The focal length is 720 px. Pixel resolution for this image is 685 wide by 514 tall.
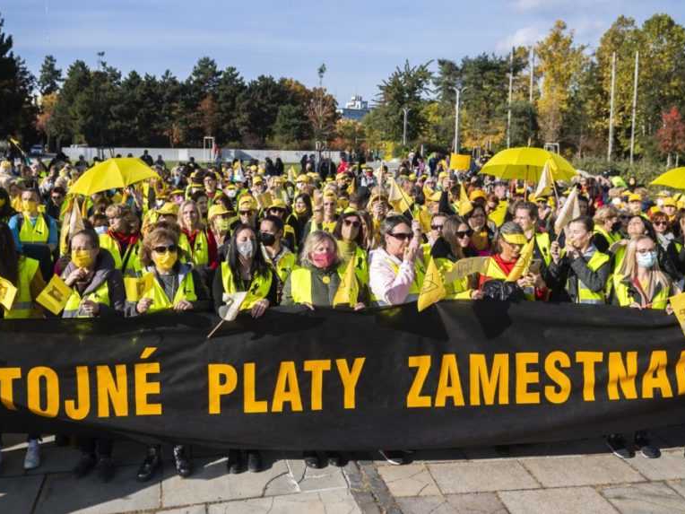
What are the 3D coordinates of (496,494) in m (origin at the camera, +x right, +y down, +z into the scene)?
(0.97, 1.50, 4.55)

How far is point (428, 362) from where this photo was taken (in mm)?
4815

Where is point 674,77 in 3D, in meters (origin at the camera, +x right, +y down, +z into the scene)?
(23.19, -12.52, 50.50)

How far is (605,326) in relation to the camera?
16.3 ft

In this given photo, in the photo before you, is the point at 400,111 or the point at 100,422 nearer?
the point at 100,422

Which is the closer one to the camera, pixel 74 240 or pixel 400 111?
pixel 74 240

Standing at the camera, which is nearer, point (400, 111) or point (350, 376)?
point (350, 376)

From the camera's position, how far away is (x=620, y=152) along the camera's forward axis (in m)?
57.4

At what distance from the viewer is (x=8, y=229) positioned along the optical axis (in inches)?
202

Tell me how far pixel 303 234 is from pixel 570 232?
4248 millimetres

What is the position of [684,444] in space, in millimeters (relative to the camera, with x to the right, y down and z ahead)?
(2565, 1405, 5426)

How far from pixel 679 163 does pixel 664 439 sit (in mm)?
48935

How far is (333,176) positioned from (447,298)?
73.1 ft

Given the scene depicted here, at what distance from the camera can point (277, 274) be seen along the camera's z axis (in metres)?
5.55

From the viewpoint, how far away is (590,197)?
13.9 m

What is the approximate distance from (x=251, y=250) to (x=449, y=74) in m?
66.6

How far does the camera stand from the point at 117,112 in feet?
213

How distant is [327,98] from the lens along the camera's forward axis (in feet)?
258

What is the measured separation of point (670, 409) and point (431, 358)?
177 cm

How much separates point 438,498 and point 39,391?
8.53ft

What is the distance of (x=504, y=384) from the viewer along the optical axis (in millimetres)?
4887
